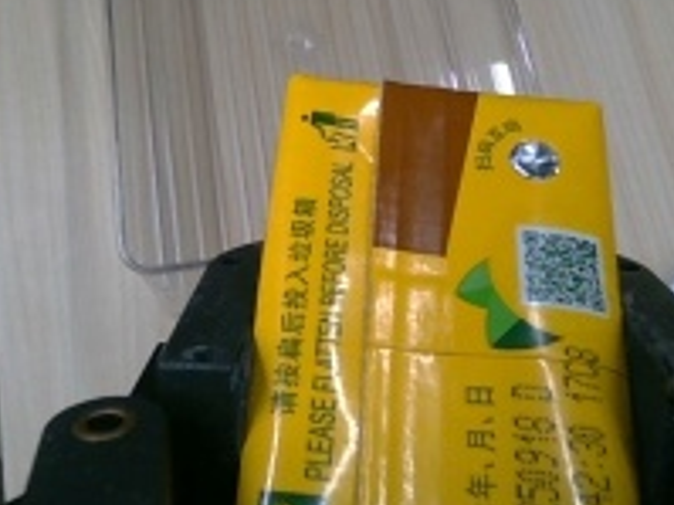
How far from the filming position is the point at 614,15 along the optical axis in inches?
14.87

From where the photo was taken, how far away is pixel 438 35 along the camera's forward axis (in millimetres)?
366

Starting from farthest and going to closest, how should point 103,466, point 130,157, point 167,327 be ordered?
point 130,157 > point 167,327 > point 103,466

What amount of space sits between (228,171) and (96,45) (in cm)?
9.1

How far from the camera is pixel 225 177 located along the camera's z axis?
33.6 centimetres

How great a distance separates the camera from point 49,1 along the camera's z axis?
356mm

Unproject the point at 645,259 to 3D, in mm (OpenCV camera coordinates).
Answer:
(142, 3, 337)

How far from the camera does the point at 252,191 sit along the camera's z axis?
1.098 feet

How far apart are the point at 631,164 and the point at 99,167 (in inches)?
9.81

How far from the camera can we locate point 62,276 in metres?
0.32

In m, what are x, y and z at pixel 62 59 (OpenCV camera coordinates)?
(-0.129, -0.091, 0.347)

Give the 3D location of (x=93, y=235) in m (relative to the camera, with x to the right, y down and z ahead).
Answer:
(-0.106, -0.007, 0.322)

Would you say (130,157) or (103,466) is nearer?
(103,466)

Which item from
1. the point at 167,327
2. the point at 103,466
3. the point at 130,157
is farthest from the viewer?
the point at 130,157

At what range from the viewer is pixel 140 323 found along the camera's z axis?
312 millimetres

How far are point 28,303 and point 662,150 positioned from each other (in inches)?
11.81

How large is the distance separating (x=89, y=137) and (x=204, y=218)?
6.6 cm

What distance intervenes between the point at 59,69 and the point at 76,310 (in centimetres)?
11.7

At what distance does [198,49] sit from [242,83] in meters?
0.03

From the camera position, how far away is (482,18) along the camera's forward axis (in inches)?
14.61

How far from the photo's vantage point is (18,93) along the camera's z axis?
13.40 inches
